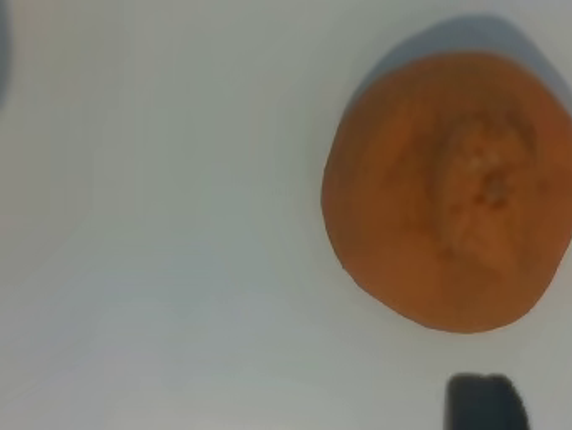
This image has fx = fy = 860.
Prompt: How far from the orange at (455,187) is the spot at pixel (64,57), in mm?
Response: 153 millimeters

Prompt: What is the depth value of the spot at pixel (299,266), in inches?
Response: 13 inches

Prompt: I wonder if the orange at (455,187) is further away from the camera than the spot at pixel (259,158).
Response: nope

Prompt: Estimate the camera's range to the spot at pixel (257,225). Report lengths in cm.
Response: 34 centimeters

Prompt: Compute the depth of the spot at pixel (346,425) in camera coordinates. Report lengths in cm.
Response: 35 centimeters

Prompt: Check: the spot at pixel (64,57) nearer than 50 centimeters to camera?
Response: yep

